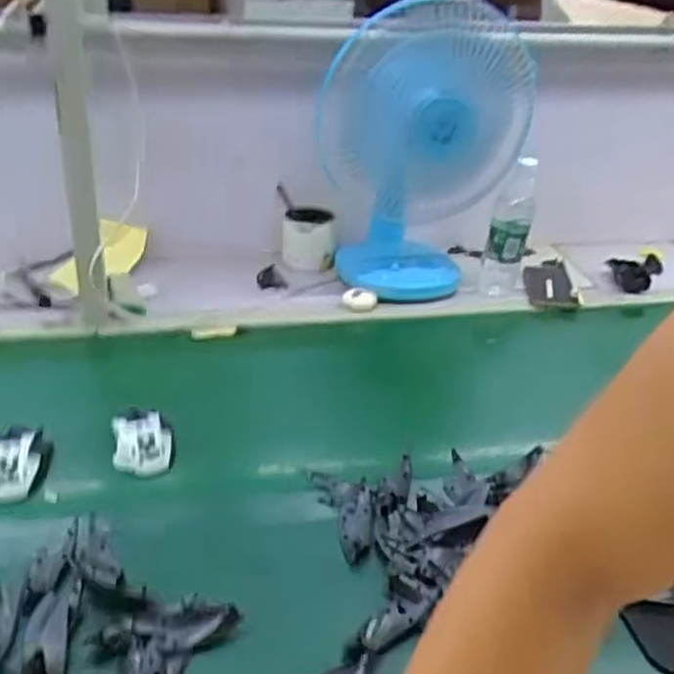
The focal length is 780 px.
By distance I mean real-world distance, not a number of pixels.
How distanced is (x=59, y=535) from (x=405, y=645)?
34.6 centimetres

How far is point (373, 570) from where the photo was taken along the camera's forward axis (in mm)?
802

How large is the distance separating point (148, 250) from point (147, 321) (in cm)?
30.6

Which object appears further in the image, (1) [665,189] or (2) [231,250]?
(1) [665,189]

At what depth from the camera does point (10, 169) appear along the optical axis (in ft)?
4.09

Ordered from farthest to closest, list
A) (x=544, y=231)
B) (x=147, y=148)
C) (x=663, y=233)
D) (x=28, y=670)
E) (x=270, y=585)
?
(x=663, y=233) > (x=544, y=231) > (x=147, y=148) > (x=270, y=585) > (x=28, y=670)

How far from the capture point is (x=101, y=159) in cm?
123.5

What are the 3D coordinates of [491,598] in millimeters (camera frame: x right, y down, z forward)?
(67, 114, 342)

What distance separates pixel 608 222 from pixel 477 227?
1.149 ft

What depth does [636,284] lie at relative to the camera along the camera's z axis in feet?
4.56

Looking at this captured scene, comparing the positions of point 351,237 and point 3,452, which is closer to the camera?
point 3,452

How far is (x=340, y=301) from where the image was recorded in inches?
50.36

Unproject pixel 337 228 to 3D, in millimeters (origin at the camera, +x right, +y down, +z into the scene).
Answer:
(2, -198, 1429)

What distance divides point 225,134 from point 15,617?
0.86m

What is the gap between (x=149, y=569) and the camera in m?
0.78

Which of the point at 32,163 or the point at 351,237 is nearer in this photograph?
the point at 32,163

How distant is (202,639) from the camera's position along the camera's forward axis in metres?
0.65

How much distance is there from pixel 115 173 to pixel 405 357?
0.56 metres

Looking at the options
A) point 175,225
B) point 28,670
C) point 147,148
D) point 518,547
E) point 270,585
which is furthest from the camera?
point 175,225

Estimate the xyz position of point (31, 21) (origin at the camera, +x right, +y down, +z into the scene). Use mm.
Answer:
(-368, -381, 939)

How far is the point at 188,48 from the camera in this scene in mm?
1172

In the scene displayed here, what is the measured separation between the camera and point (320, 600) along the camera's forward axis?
0.80 m

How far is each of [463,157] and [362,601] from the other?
2.461 ft
